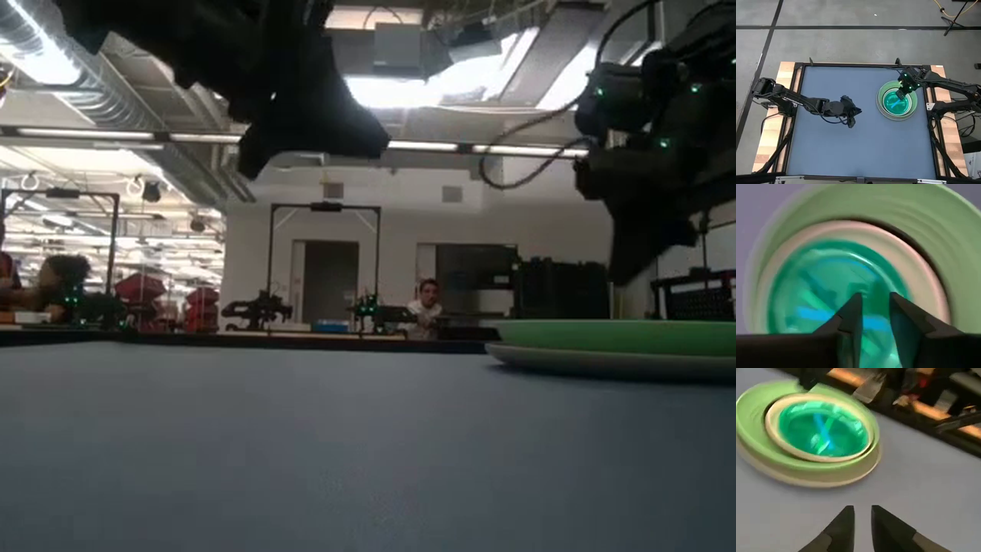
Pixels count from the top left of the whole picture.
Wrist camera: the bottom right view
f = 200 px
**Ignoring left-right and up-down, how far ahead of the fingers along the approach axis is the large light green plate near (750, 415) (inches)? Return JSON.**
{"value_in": 10.4}

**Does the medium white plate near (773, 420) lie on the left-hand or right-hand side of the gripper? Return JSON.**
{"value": "left"}

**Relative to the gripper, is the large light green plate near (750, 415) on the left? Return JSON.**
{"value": true}

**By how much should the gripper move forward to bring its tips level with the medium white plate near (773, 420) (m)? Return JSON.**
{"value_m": 0.261}

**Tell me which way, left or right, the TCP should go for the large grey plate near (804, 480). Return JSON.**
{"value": "left"}

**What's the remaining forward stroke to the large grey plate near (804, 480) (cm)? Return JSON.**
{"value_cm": 18.3}

